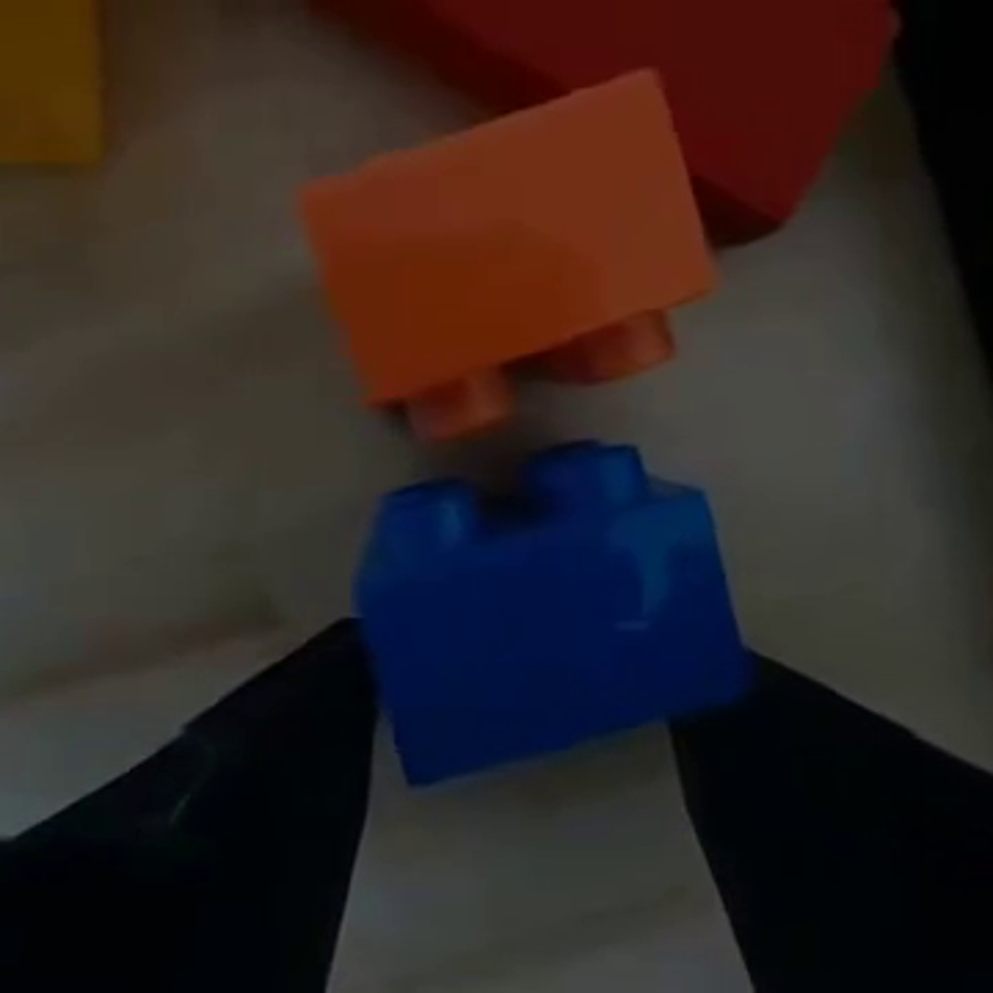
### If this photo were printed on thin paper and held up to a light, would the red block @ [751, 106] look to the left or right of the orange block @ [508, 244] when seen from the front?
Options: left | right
right

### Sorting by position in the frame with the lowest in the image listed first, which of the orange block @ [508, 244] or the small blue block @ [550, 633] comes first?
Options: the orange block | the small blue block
the small blue block

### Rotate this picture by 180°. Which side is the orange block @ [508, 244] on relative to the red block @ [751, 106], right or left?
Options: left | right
right

